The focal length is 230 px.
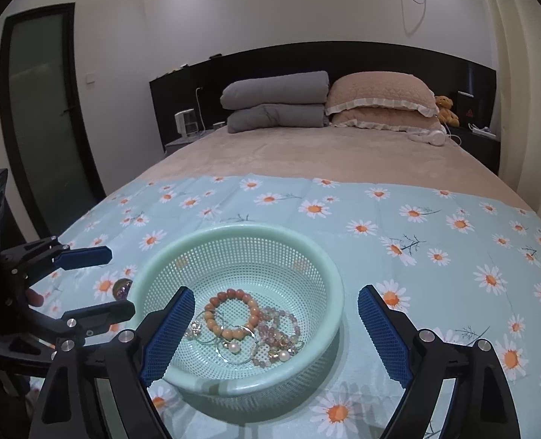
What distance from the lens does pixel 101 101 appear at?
133.3cm

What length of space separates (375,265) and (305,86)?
114.2 cm

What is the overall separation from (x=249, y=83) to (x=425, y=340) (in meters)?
1.430

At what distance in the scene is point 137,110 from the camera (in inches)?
68.04

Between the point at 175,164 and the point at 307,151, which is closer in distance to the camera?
the point at 307,151

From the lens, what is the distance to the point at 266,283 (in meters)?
0.295

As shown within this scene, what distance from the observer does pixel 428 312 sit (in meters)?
0.211

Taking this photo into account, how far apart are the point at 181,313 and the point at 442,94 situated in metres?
1.858

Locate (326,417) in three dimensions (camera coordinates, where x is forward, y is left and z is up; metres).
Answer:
(0.147, -0.051, -0.178)

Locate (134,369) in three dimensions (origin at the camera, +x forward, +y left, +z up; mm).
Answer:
(54, 45, -49)

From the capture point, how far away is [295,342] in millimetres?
214

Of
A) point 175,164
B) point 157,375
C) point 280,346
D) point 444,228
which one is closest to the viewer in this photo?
point 157,375

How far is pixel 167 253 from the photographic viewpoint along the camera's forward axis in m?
0.248

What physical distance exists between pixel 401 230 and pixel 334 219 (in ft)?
0.400

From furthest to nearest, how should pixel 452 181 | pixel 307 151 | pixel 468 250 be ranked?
pixel 307 151, pixel 452 181, pixel 468 250

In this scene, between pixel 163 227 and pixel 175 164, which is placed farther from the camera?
pixel 175 164

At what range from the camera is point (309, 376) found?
0.184 meters

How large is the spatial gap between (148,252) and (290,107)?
110.9cm

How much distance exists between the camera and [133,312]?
5.16 inches

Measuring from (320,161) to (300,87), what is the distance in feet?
2.305

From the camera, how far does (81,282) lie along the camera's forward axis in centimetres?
31.5

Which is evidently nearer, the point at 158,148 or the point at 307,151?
the point at 307,151

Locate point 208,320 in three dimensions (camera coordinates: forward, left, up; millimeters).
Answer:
(239, 71, -114)
